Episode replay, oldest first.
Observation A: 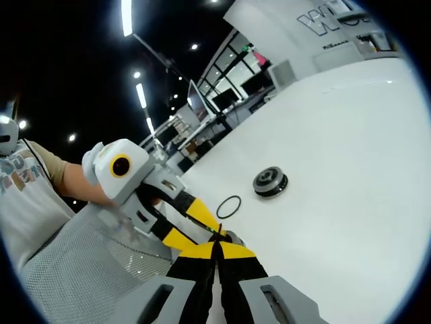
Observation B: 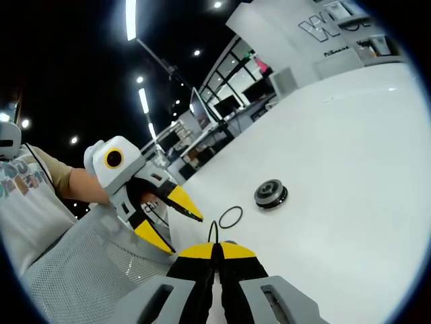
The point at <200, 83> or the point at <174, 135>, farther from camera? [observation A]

the point at <200, 83>

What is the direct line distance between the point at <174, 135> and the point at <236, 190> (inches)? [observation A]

136.4 inches

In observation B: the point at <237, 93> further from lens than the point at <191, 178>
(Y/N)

Y

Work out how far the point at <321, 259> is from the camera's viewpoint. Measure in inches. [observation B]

3.0 inches

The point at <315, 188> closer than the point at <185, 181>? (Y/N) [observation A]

Y

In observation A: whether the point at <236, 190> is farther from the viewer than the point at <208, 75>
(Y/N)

N

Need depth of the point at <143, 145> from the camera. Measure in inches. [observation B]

184.2 inches

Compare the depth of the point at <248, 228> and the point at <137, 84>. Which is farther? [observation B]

the point at <137, 84>

